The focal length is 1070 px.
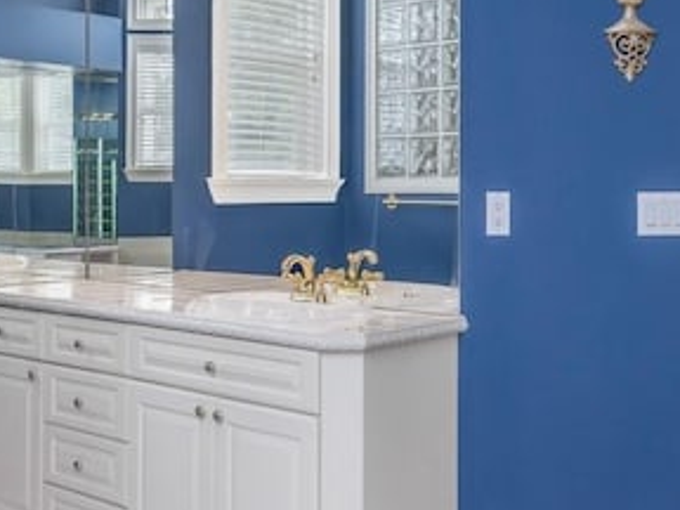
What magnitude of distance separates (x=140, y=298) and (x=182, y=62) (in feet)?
2.81

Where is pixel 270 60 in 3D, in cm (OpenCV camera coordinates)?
(-22, -63, 339)

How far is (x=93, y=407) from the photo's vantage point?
317 centimetres

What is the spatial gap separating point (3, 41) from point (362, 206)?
1448mm

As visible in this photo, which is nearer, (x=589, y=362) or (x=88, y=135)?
(x=589, y=362)

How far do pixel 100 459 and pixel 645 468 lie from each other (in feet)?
5.04

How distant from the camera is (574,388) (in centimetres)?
290

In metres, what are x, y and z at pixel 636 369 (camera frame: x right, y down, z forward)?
(0.79, 0.30, 2.90)

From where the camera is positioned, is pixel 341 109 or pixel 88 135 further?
pixel 88 135

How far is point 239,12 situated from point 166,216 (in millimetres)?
754

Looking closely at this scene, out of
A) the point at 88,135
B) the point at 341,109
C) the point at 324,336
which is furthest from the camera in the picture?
the point at 88,135

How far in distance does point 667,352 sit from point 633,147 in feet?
1.83

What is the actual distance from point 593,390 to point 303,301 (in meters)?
0.89

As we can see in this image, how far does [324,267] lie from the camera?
330cm

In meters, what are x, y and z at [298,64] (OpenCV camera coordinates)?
(-0.13, -0.60, 3.31)

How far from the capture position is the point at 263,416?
2.71 meters

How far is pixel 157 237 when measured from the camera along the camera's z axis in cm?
374

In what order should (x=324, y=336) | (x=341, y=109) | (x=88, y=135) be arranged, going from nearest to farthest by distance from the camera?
(x=324, y=336) → (x=341, y=109) → (x=88, y=135)

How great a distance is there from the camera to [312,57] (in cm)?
329

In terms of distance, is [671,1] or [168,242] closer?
[671,1]

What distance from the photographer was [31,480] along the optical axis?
133 inches

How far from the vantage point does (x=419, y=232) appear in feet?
10.1

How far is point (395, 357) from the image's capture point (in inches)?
105
